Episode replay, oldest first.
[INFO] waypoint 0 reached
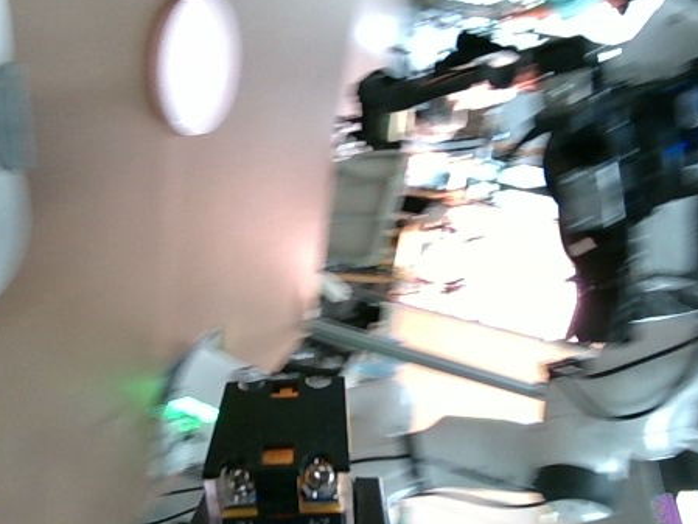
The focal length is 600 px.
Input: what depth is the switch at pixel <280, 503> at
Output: It's roughly 125 mm from the lens.
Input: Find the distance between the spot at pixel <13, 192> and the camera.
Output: The spot at pixel <13, 192> sits about 381 mm away.
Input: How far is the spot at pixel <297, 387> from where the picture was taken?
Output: About 157 mm from the camera.
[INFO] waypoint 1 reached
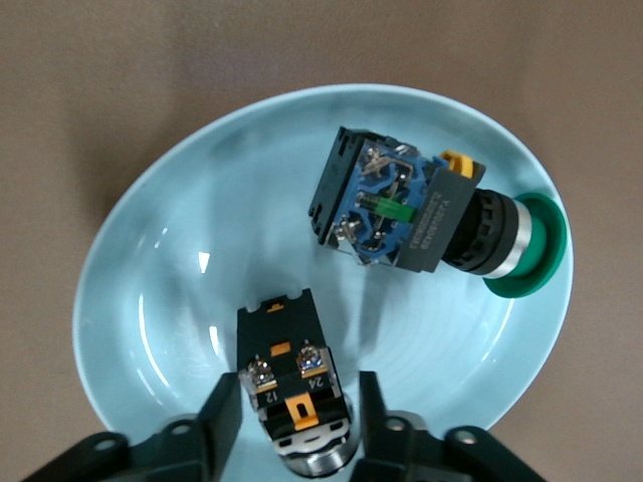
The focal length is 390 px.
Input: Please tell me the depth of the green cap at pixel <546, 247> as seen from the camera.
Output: That's 127 mm.
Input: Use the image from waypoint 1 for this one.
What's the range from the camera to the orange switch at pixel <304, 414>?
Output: That's 127 mm.
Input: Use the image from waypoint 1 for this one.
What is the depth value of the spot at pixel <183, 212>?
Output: 130 mm or so.
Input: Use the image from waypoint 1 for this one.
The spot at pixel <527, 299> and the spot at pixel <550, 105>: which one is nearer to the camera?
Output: Looks like the spot at pixel <550, 105>.
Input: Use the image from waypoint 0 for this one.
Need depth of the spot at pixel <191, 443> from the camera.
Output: Close to 1000 mm.
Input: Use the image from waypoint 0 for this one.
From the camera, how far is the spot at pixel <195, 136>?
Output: 890 mm, roughly.
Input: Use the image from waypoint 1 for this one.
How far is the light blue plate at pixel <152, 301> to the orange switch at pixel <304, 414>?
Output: roughly 68 mm
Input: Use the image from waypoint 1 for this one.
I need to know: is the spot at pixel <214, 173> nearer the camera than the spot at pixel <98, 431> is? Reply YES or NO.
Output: YES
